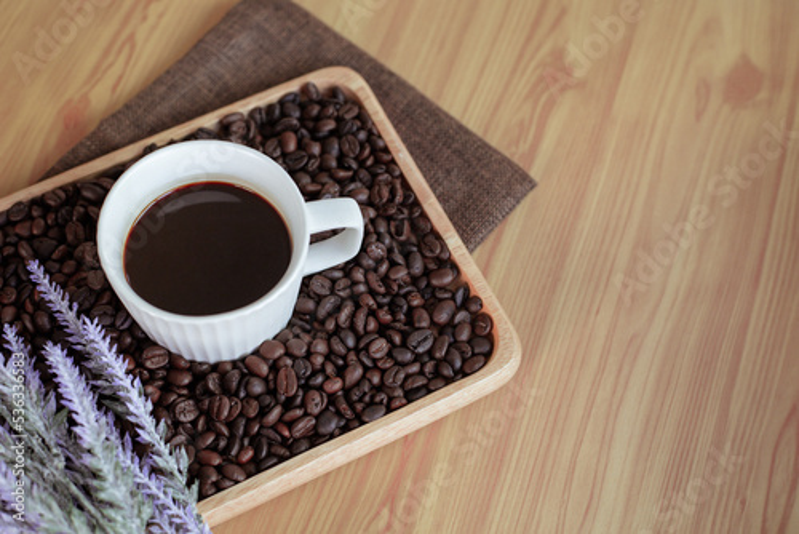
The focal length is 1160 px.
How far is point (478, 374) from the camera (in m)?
0.52
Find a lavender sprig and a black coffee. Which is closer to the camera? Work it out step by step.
Lavender sprig: pixel (117, 382), depth ≈ 44.5 cm
Black coffee: pixel (206, 250), depth ≈ 49.6 cm
Depths: 44.5 < 49.6
Closer to the camera: lavender sprig
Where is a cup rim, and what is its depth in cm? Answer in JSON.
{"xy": [154, 160], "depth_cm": 48.9}
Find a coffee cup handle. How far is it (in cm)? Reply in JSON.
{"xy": [337, 242], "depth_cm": 50.6}
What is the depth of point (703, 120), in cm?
61.7
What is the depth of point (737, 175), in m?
0.60
